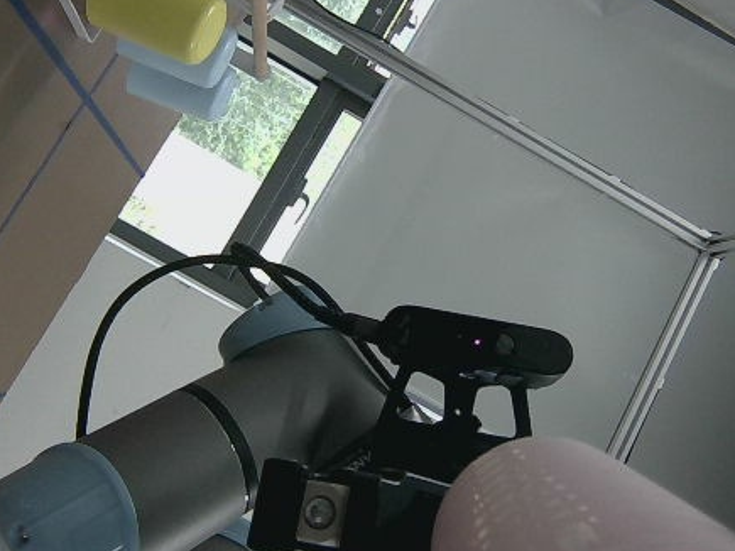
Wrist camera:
distance from camera to the surface at (335, 232)? In feet, please.
=> 8.5 ft
I'd like the distance from the camera to the surface at (46, 245). In feet, please.
=> 3.4 ft
i need the depth for the surface at (377, 232)
In feet, please.
=> 8.5 ft
How far is the surface at (592, 83) from where the picture was taken? In feet, please.
=> 9.0 ft
What depth does the camera see the surface at (703, 152) at? In feet, please.
=> 9.1 ft
Tell me the distance from the viewpoint to the surface at (402, 201). In feet, please.
=> 8.6 ft
